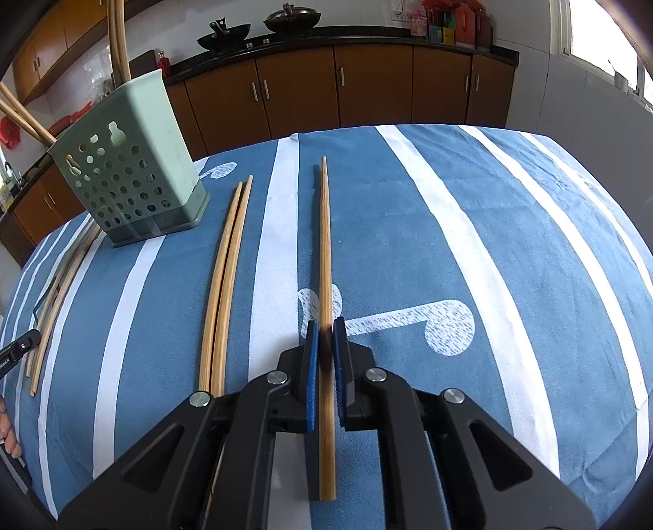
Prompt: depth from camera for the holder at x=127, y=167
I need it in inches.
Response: 5.8in

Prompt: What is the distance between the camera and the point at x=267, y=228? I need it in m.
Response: 0.190m

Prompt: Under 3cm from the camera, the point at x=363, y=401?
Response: no

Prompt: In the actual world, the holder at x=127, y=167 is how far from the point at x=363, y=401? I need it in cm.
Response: 22.6cm

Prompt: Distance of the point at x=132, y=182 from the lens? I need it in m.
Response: 0.158m

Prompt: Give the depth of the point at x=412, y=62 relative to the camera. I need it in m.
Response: 0.929m

